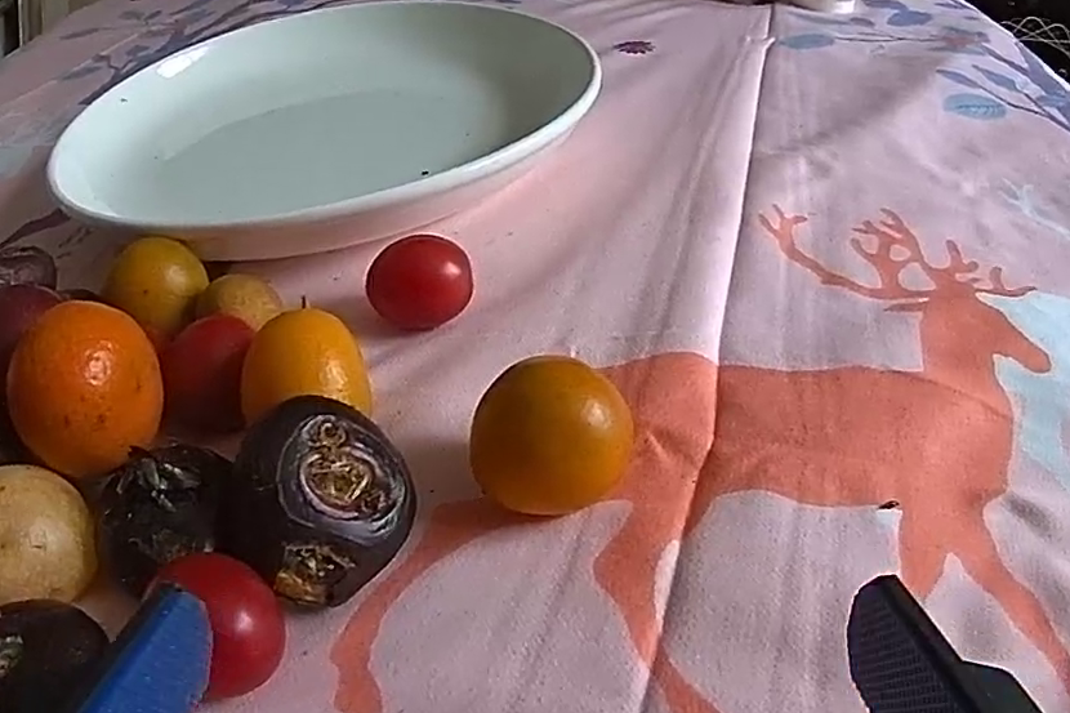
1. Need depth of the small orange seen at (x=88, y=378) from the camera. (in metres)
~0.170 m
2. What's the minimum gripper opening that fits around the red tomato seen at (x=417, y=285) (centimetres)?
~3.3 cm
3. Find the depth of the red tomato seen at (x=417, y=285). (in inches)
~9.5 in
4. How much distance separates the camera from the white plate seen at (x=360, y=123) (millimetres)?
~371 mm
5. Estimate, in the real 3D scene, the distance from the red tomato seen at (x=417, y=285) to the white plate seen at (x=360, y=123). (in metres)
~0.168 m
